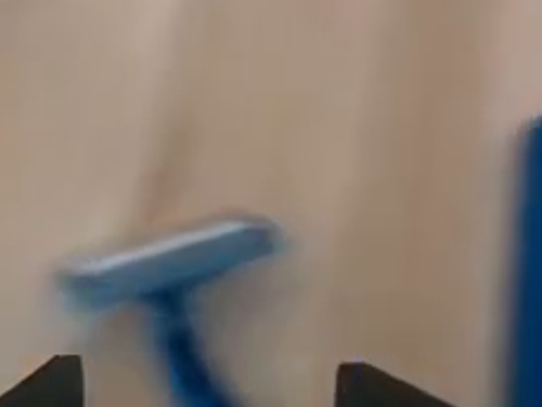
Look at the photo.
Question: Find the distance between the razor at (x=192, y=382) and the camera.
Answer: 14.5 centimetres

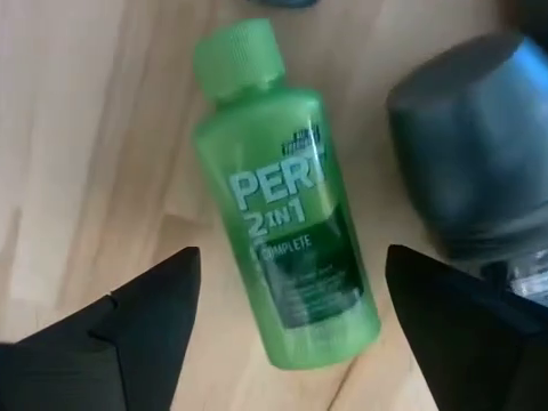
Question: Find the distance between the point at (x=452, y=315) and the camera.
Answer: 7.7 centimetres

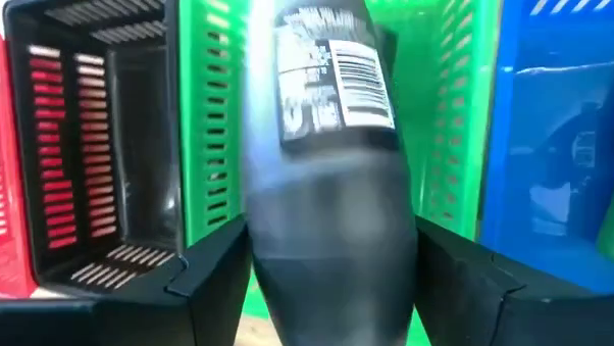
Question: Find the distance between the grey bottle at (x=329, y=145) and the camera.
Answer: 7.4 centimetres

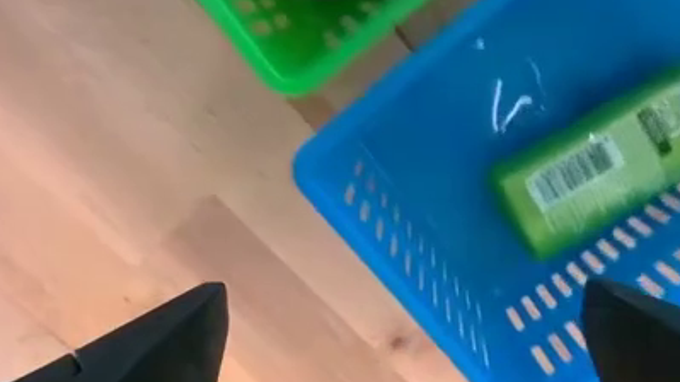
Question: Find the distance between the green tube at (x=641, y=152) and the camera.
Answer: 17.1 centimetres

